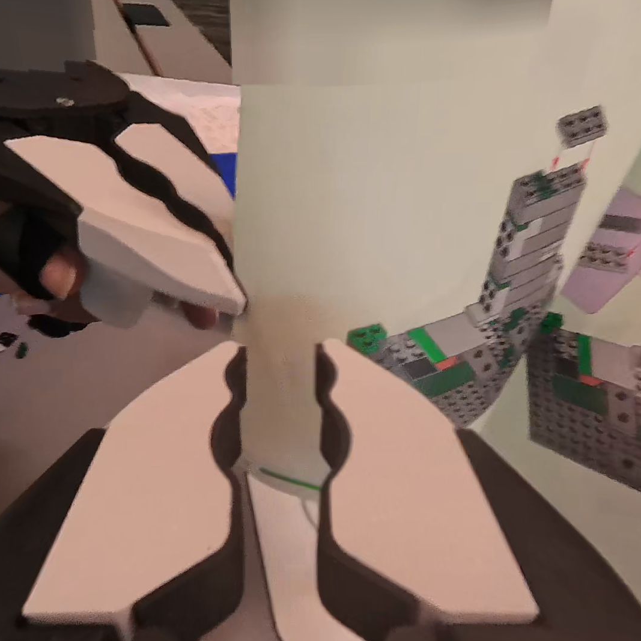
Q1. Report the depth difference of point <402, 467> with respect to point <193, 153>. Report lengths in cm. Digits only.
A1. -11.1

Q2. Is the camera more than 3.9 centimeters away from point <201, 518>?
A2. Yes

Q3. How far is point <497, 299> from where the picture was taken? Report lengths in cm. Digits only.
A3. 16.0

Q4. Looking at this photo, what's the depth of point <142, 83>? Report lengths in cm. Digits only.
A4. 76.1

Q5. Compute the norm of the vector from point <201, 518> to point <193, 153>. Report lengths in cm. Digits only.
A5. 15.9

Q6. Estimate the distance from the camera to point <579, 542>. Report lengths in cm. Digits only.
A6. 7.2

